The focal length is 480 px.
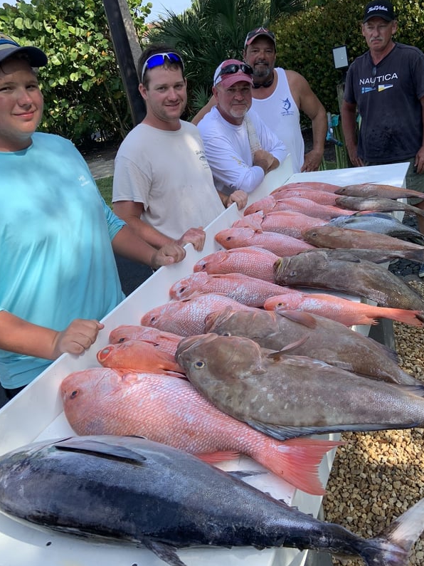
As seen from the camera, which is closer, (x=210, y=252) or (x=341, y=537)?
(x=341, y=537)

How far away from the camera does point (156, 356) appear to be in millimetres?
1715

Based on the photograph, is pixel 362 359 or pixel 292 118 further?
pixel 292 118

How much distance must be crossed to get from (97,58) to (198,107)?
345 centimetres

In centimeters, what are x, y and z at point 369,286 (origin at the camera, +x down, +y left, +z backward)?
(1, -69, -206)

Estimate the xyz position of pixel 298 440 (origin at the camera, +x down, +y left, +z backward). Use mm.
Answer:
(445, -246, -1371)

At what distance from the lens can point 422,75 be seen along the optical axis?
4.58 metres

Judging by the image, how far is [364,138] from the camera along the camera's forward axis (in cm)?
514

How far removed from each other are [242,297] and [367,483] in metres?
1.62

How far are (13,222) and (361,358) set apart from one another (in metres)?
1.43

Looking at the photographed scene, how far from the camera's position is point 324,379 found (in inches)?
58.8

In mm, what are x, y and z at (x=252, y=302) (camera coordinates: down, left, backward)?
(86, -176, -2082)

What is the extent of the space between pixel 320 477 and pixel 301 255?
3.43 feet

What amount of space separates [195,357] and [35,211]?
0.96 meters

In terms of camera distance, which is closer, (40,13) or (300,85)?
(300,85)

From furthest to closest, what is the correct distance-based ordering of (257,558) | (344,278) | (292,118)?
1. (292,118)
2. (344,278)
3. (257,558)

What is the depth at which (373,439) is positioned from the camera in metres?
3.22

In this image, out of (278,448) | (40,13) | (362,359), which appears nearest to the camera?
(278,448)

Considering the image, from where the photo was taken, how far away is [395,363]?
1671 millimetres

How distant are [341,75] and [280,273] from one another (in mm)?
8886

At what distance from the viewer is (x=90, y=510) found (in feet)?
3.93

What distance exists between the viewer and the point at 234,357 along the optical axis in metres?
1.57

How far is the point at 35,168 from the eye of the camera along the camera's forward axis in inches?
82.5
